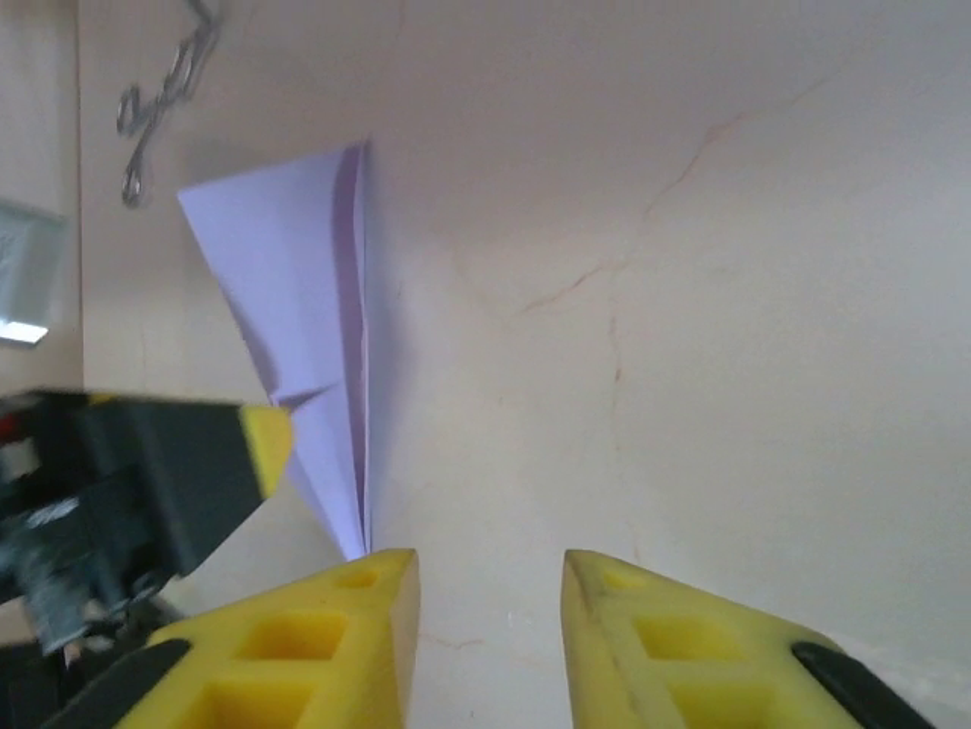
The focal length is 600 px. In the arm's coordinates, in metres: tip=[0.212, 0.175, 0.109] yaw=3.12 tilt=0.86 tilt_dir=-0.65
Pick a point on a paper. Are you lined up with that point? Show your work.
Paper: pixel (278, 231)
Going straight down, the gripper lands at: (734, 484)
Gap right in the picture ≈ -0.213 m
Gap up in the picture ≈ 0.099 m
Picture right, in the arm's axes = (cos(yaw), sin(yaw)) = (cos(3.12), sin(3.12)) = (-1.000, 0.022)
Picture up, in the arm's axes = (-sin(yaw), cos(yaw)) = (-0.022, -1.000)
Move = gap right × picture right + gap up × picture up = -0.213 × (-1.000, 0.022) + 0.099 × (-0.022, -1.000) = (0.211, -0.104) m
Target = tip + move = (0.212, 0.175) + (0.211, -0.104) = (0.423, 0.071) m
Distance to move = √(0.211² + (-0.104)²) = 0.235 m
Lined up (within 0.02 m)? 0.235 ≥ 0.02, so no
